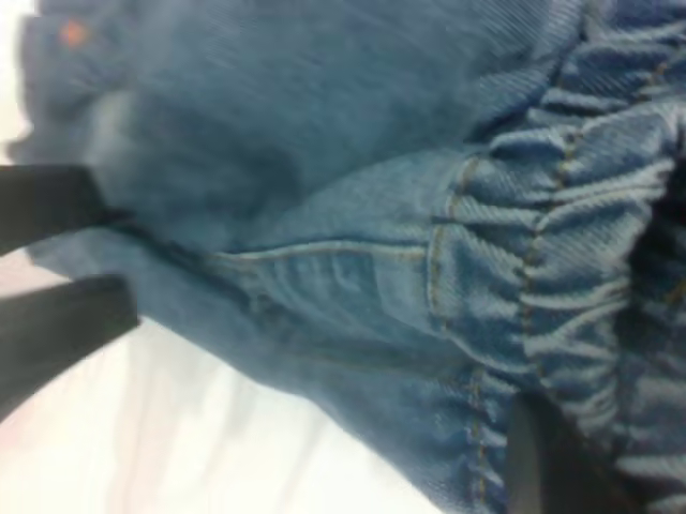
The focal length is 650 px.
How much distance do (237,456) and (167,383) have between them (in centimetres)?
7.4

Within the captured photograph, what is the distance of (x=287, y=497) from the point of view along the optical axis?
12.33 inches

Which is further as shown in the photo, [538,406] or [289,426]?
[289,426]

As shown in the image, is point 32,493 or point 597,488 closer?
point 597,488

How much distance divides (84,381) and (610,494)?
0.442 meters

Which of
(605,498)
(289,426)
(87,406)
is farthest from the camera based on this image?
(87,406)

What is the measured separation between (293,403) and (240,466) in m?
0.058

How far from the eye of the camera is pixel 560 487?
0.091m

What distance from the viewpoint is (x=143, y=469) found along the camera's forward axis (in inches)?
16.30

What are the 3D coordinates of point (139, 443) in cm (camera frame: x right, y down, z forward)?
(-12.5, 11.5, 41.5)

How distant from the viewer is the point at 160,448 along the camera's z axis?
397 millimetres

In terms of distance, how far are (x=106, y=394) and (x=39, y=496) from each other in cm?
17.0

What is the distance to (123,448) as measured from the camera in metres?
0.431

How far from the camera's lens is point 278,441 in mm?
316

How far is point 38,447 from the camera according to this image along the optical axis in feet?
1.781

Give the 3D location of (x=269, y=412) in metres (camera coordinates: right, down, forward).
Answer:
(-0.033, 0.074, 0.321)

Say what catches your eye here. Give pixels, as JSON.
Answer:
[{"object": "gathered elastic", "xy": [557, 268]}]

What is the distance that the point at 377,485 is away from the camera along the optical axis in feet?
0.889
